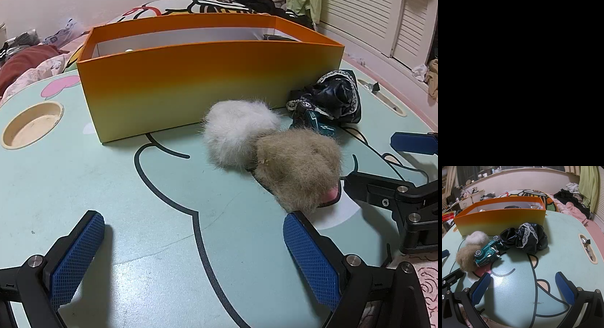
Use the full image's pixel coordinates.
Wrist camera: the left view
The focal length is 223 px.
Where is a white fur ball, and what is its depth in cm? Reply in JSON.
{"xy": [238, 132], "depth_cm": 13.0}
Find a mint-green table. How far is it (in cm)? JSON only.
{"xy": [30, 183], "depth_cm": 13.6}
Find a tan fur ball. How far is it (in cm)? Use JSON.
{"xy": [299, 169], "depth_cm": 10.1}
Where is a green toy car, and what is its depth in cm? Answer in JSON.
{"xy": [312, 118], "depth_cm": 14.4}
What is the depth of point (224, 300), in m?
0.09
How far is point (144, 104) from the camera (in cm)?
15.3
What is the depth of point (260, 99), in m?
0.18
